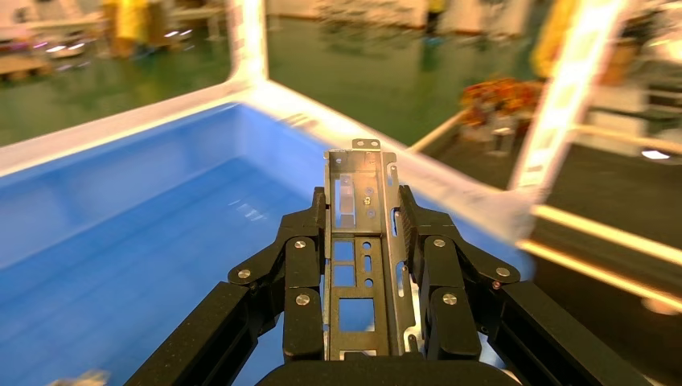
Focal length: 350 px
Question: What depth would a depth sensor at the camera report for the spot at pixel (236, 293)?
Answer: 3.8 inches.

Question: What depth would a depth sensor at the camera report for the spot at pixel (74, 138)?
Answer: 14.5 inches.

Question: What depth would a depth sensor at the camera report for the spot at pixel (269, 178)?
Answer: 16.5 inches.

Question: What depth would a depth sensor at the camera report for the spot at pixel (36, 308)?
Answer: 10.1 inches.

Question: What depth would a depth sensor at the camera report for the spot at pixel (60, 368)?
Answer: 8.9 inches.

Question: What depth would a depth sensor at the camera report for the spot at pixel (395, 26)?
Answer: 181.2 inches.

